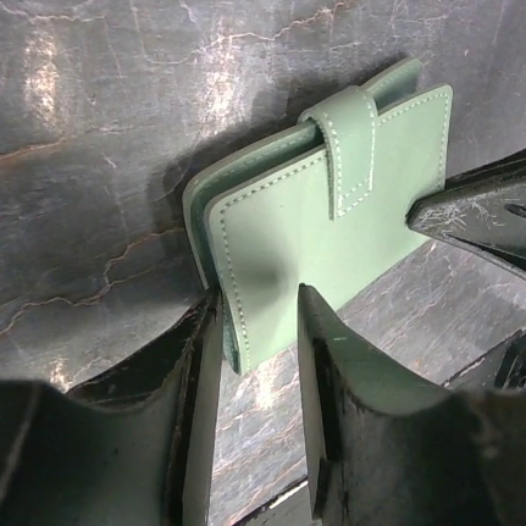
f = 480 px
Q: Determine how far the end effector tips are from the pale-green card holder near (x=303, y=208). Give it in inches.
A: 1.2
